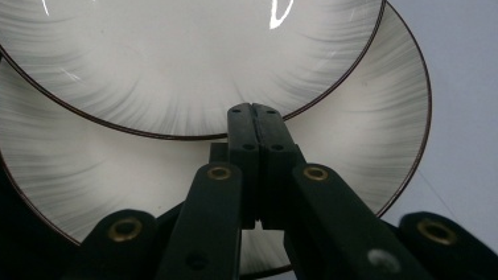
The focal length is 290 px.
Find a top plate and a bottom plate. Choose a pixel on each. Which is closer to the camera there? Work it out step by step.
Top plate: at (151, 44), depth ≈ 16.3 cm
Bottom plate: at (87, 171), depth ≈ 12.6 cm
Depths: 12.6 < 16.3
Answer: bottom plate
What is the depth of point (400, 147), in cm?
10.9
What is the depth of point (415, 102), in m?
0.116
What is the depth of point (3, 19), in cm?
11.6
